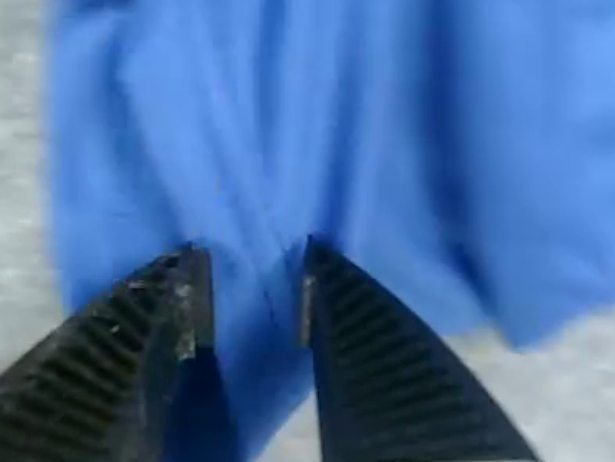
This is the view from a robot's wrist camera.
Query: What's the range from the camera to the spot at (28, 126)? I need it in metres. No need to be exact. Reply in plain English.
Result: The spot at (28, 126) has a depth from the camera of 0.12 metres.
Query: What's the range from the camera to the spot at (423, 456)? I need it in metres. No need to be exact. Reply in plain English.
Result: The spot at (423, 456) has a depth from the camera of 0.09 metres.
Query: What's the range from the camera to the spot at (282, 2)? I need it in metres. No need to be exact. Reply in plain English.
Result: The spot at (282, 2) has a depth from the camera of 0.13 metres.
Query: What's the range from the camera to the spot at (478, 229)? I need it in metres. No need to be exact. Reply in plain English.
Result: The spot at (478, 229) has a depth from the camera of 0.15 metres.
